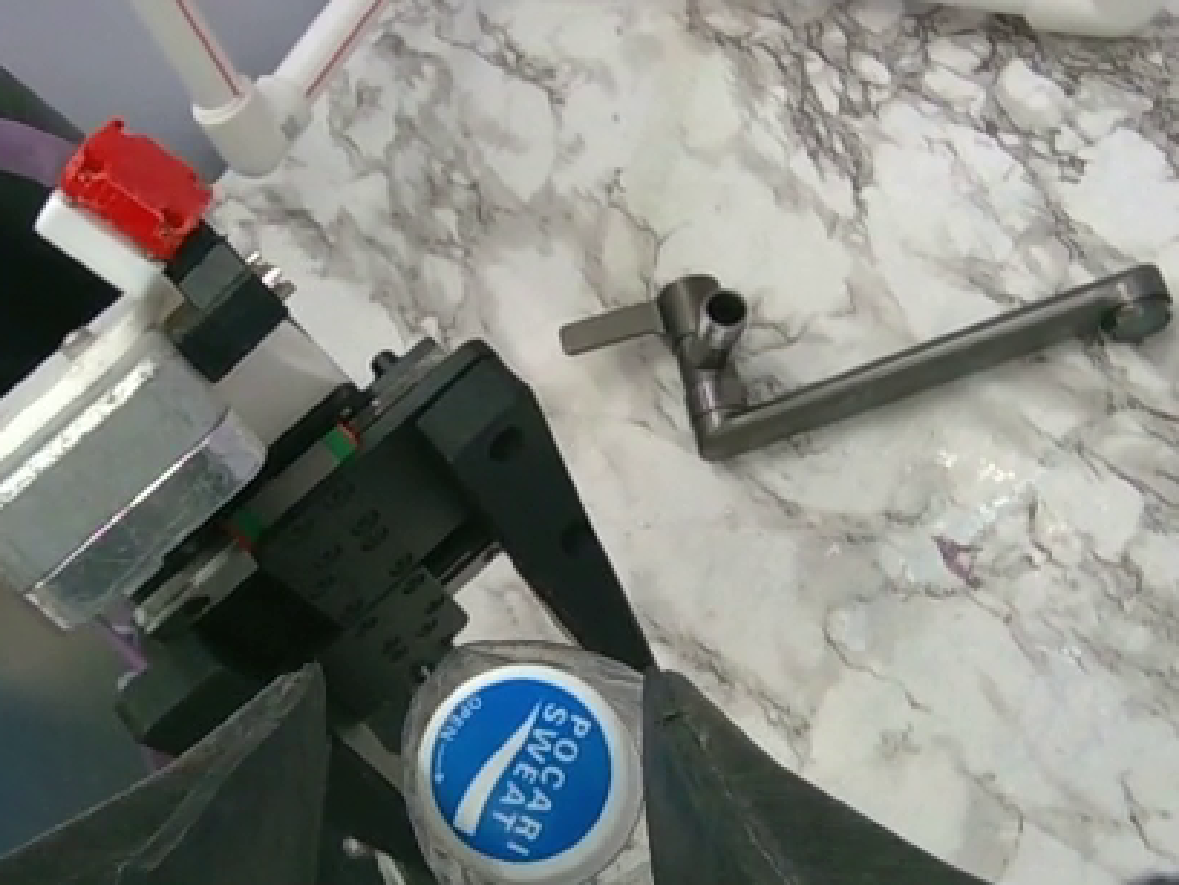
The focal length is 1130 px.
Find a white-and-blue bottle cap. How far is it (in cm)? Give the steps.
Position in the image: (526, 765)
Opposite edges: (438, 713), (625, 838)
Size in pixels = √((625 − 438)² + (838 − 713)²) = 225 px
Actual size ≈ 2.9 cm
Distance = focal length × actual size / size in pixels = 1130 × 2.9 / 225 = 14.6 cm
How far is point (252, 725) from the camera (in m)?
0.12
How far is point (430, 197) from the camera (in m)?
0.66
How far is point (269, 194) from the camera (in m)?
0.73
